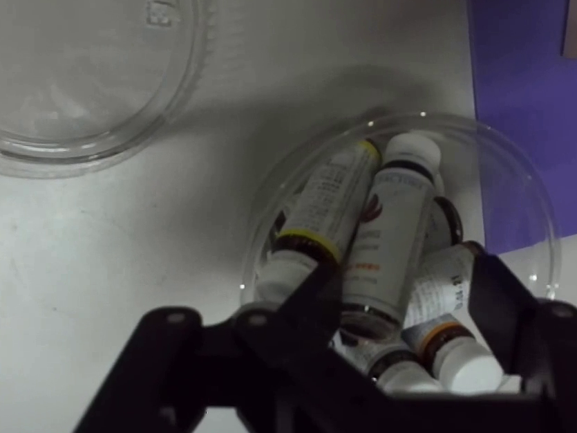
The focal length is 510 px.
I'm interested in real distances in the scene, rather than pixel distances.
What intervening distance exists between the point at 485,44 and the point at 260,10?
0.346 ft

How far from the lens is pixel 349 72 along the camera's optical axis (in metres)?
0.223

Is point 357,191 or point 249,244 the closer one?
point 357,191

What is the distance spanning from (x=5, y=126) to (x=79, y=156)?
0.091 feet

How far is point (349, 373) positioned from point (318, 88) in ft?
0.511

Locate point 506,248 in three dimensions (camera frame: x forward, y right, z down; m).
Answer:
(0.263, 0.115, 0.017)

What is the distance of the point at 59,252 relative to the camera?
218 millimetres

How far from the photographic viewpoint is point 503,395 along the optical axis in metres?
0.095

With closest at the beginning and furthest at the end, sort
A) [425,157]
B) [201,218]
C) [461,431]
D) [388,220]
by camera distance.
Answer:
[461,431] < [388,220] < [425,157] < [201,218]

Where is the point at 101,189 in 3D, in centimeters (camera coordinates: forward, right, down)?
(21.5, -7.7, -1.1)

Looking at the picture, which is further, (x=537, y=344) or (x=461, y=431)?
(x=537, y=344)

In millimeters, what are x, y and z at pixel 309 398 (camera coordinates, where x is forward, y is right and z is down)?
(87, 4, 31)

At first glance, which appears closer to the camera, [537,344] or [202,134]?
[537,344]

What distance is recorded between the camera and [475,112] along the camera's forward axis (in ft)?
0.789

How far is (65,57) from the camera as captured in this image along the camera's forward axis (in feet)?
0.652

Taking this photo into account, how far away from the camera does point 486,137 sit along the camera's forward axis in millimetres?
245

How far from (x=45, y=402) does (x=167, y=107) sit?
0.471 feet

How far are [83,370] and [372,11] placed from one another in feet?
0.670

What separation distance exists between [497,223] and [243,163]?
0.135 m

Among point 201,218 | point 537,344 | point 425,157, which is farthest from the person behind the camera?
point 201,218

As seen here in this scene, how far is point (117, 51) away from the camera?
0.202 metres

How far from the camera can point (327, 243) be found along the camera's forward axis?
173mm

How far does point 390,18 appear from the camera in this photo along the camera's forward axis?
8.71 inches
